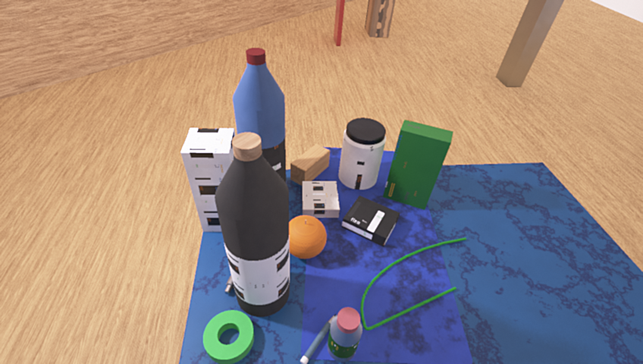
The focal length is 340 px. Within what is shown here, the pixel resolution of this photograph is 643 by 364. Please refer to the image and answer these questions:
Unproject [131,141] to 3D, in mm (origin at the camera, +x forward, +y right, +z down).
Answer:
(1874, -1052, -225)

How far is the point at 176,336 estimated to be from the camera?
112.9cm

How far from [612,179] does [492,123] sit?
70.7cm

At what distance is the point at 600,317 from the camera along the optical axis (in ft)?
1.87

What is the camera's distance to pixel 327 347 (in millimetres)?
499

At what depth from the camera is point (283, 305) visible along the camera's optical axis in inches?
21.68

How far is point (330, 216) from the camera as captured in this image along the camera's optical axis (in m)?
0.69

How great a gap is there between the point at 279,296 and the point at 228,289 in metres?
0.10

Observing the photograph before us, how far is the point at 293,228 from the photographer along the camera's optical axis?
583 mm

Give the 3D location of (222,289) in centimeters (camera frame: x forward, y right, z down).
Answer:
(56.6, -16.5, 17.9)

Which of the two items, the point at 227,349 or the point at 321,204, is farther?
the point at 321,204

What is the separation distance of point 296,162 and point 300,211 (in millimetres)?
111

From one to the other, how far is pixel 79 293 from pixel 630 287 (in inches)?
61.74

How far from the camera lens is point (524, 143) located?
209.0cm

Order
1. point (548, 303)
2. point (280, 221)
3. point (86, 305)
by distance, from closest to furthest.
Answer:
point (280, 221) < point (548, 303) < point (86, 305)

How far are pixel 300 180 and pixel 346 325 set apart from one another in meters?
0.37

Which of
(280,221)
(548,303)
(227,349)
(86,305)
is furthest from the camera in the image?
(86,305)

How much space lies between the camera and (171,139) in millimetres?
1906

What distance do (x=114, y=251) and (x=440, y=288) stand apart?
1.29m

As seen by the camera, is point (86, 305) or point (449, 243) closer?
point (449, 243)

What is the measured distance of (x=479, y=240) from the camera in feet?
2.21

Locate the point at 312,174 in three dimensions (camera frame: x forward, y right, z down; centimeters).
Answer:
(75.5, -2.1, -1.8)
